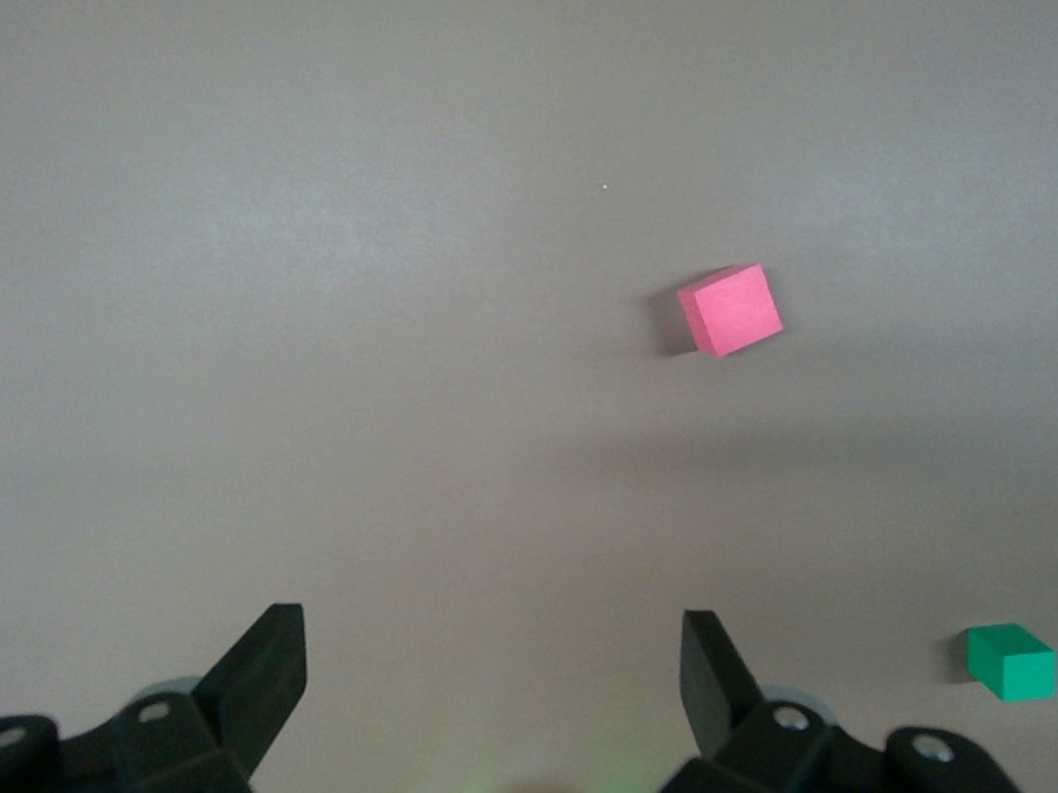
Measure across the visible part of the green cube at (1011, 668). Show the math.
Actual size ≈ 7.0 cm
Edge pixels: (1008, 625), (1014, 701)
Size in the image = sqrt((1014 - 1008)^2 + (701 - 625)^2) = 76 px
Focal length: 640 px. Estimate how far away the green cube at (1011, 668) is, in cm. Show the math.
Distance from the camera = focal length * actual size / size in the image = 640 * 7.0 / 76 = 58.9 cm
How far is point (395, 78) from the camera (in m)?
0.545
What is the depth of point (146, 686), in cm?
65.4
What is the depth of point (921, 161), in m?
0.560
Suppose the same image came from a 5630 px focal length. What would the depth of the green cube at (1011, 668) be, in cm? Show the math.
Distance from the camera = focal length * actual size / size in the image = 5630 * 7.0 / 76 = 518.6 cm
